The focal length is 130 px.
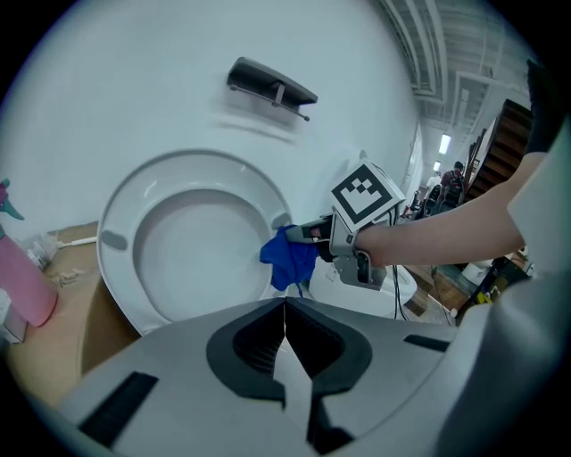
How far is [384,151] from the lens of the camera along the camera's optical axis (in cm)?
102.3

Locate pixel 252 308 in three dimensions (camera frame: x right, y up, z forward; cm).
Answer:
(-2.4, -5.8, 9.1)

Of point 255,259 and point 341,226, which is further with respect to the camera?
point 255,259

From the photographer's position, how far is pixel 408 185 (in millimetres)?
2385

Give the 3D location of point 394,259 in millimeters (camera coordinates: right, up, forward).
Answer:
(148, -39, 150)

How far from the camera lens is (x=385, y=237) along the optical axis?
0.506ft

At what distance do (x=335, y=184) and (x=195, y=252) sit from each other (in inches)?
9.25

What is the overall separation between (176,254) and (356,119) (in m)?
1.052

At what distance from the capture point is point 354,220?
14.4 cm

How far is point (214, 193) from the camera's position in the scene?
185 millimetres

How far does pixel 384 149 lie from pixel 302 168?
3.638ft

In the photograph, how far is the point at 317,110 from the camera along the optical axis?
0.476 metres

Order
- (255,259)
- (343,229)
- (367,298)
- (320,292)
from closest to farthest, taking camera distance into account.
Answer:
(343,229) → (255,259) → (367,298) → (320,292)

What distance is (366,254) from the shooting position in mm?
168

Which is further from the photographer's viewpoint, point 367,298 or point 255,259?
point 367,298

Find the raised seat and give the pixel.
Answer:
(125, 286)

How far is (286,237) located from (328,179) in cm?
61.1

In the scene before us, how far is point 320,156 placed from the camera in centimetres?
61.6
